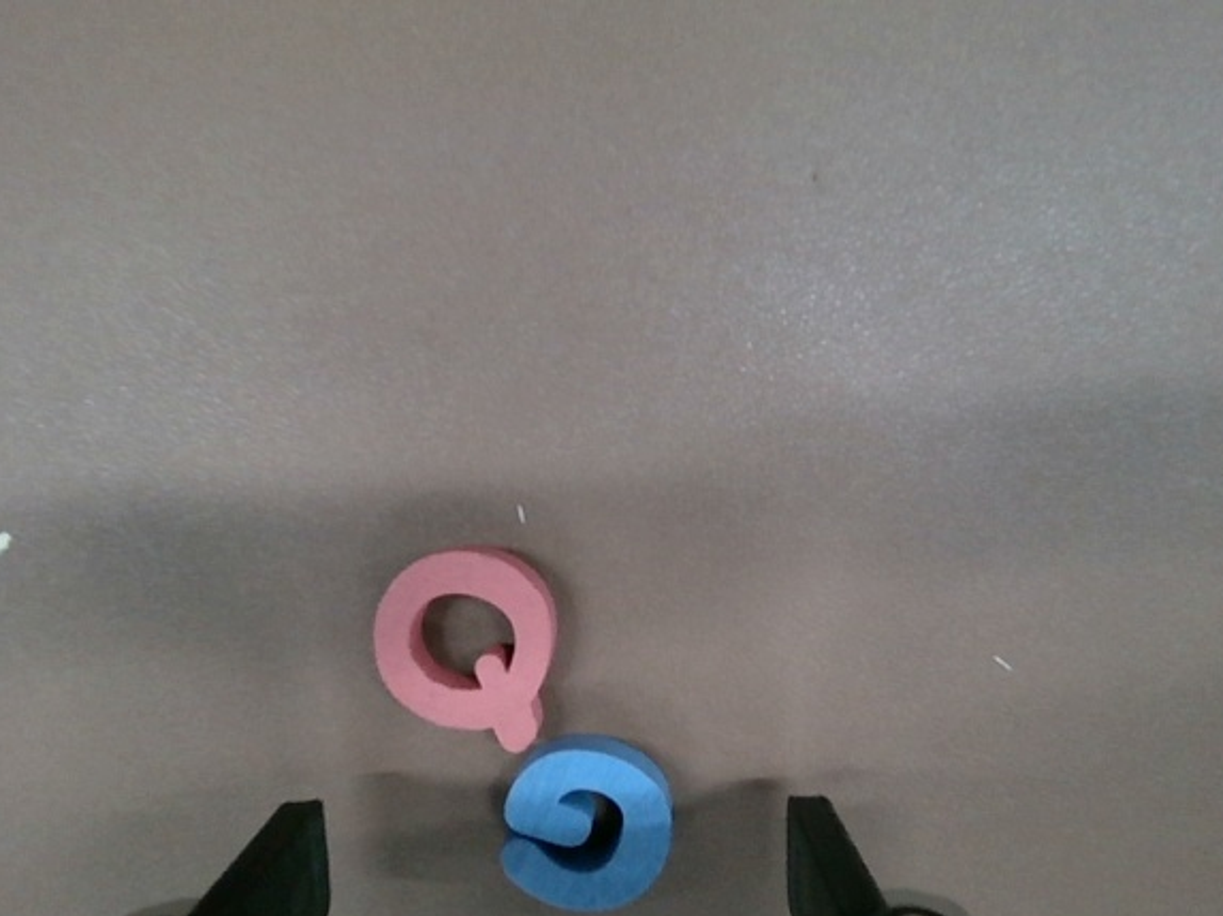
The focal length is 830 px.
Input: Before I do anything, I need to know how wide the blue letter is.
(A) 5.1 cm
(B) 8.3 cm
(C) 3.1 cm
(D) 13.5 cm
Output: (C) 3.1 cm
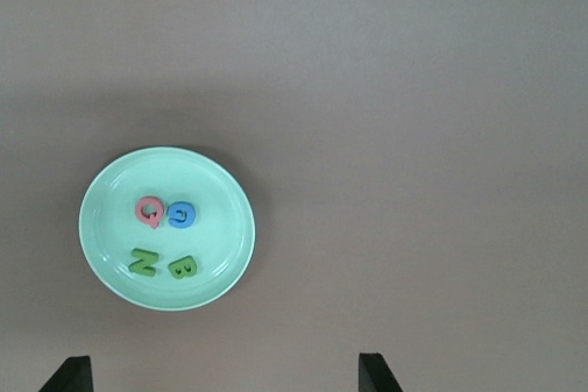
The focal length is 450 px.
Input: Before I do anything, I need to know how wide the green plate is.
(A) 10.2 cm
(B) 19.8 cm
(C) 38.5 cm
Output: (B) 19.8 cm
